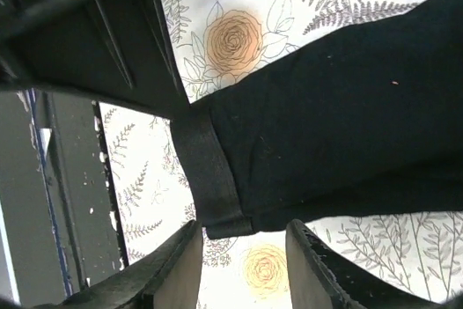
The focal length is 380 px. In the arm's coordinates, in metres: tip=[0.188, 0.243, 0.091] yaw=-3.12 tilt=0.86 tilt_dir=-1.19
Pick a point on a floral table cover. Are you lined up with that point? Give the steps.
Floral table cover: at (246, 11)
Spot straight below the gripper: (289, 205)
Gap right in the image: about -0.036 m
Gap up in the image: about 0.115 m
Image right, in the arm's axes = (cos(yaw), sin(yaw)) = (cos(-3.12), sin(-3.12)) = (-1.000, -0.022)
Image up, in the arm's axes = (-sin(yaw), cos(yaw)) = (0.022, -1.000)
Move = gap right * image right + gap up * image up = -0.036 * (-1.000, -0.022) + 0.115 * (0.022, -1.000) = (0.039, -0.114) m
Target = tip + move = (0.188, 0.243) + (0.039, -0.114) = (0.227, 0.129) m
Length of the move = sqrt(0.039^2 + (-0.114)^2) = 0.120 m
Lined up (within 0.02 m)? 0.120 >= 0.02, so no
